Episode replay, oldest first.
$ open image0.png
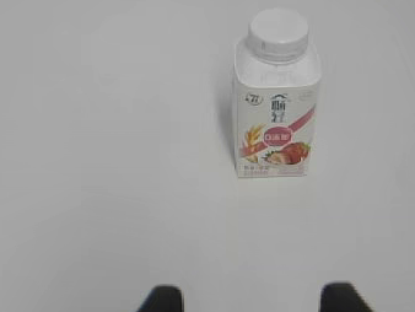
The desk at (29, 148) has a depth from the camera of 49.3 centimetres.
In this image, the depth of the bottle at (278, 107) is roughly 38.6 centimetres.
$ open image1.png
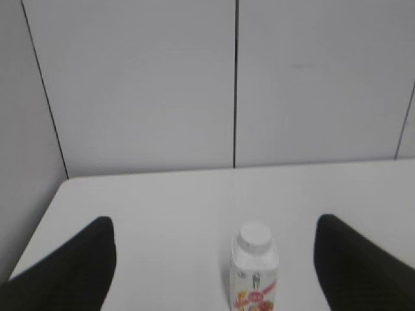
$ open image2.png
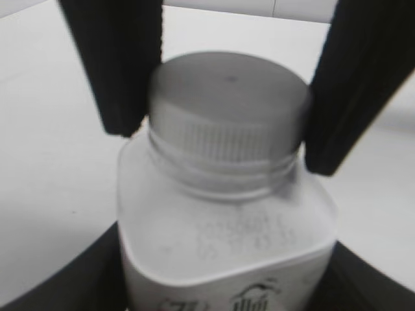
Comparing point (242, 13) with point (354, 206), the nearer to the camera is point (354, 206).
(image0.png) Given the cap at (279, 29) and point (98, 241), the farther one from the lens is point (98, 241).
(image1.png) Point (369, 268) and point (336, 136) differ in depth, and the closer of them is point (369, 268).
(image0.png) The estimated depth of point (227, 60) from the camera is 54.7 centimetres.
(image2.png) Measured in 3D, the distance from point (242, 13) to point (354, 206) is 43.5 centimetres.
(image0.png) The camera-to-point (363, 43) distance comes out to 54.7 centimetres.
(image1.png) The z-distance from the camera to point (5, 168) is 52.1 centimetres.
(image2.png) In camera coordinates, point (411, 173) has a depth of 24.1 centimetres.
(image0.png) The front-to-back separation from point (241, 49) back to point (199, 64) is 16.3 centimetres.
